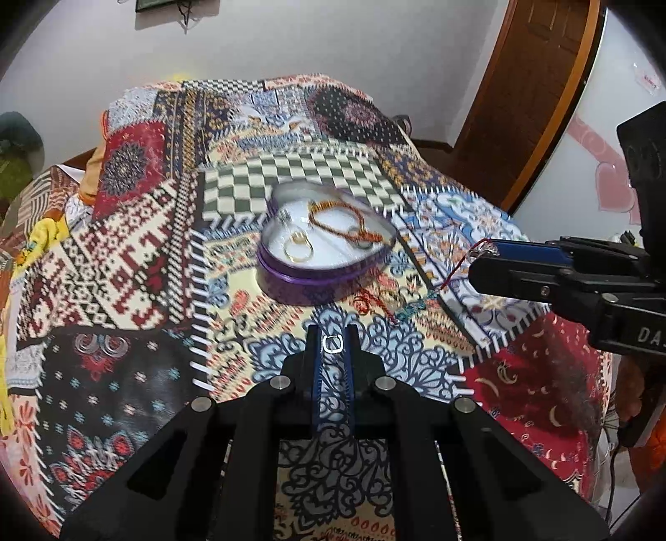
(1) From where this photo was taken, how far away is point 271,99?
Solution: Around 57 cm.
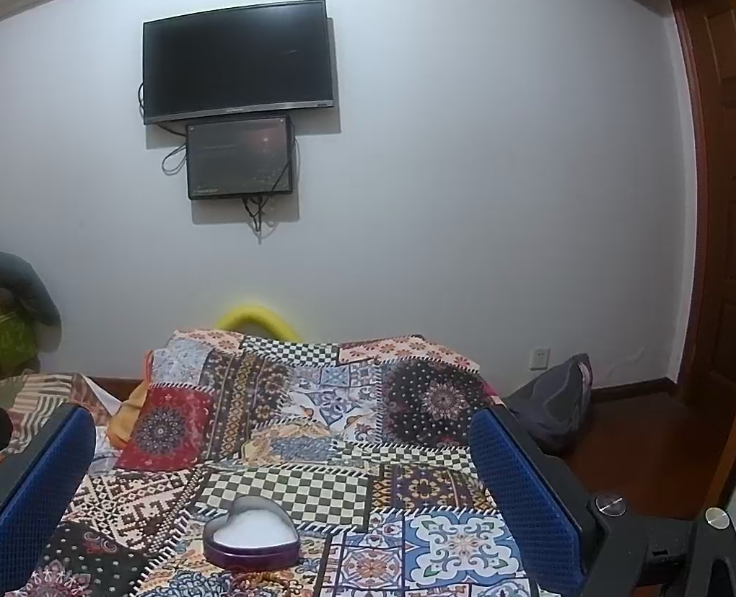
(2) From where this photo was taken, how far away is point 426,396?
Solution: Around 92 cm.
